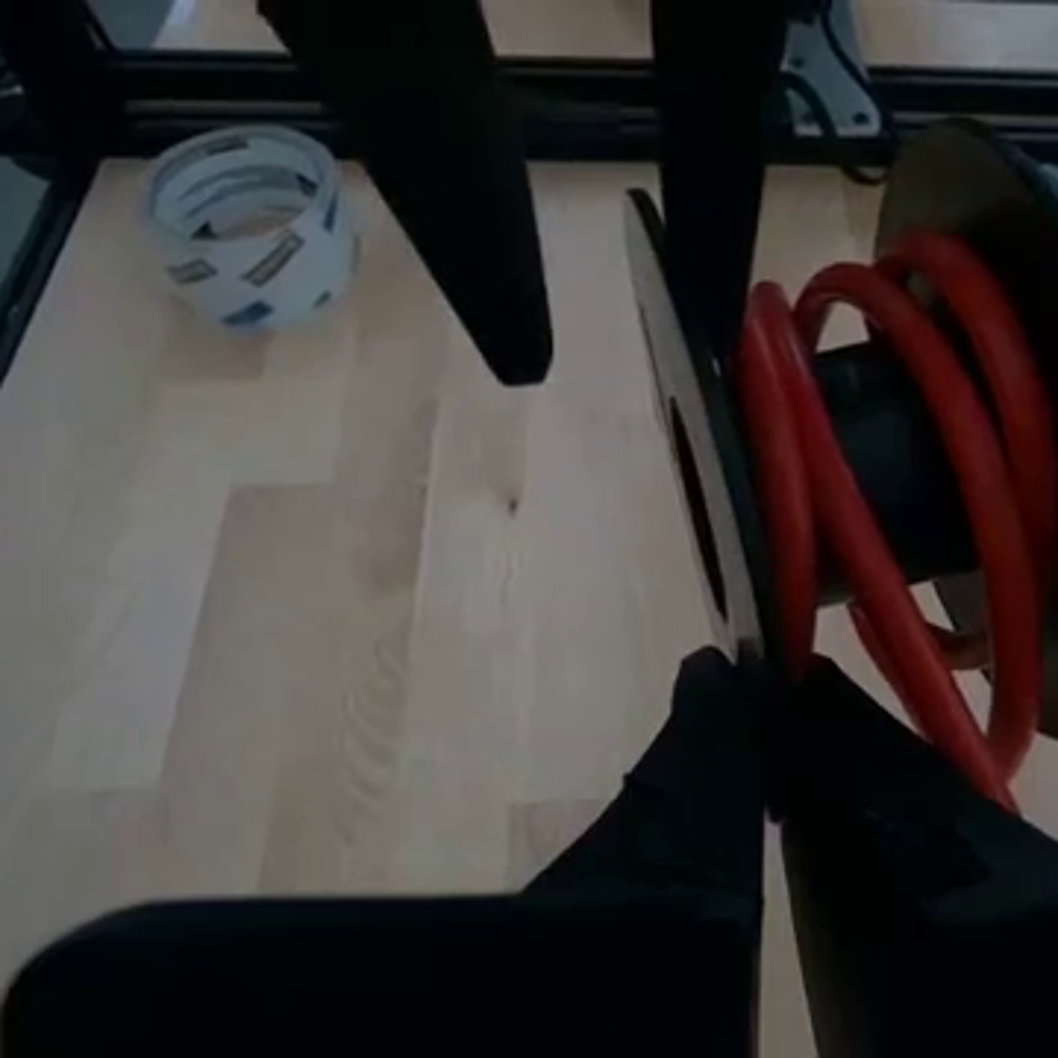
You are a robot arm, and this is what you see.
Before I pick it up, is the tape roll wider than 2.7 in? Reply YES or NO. YES
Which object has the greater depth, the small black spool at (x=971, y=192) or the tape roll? tape roll
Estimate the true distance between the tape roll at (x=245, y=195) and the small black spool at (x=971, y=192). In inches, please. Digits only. 19.1
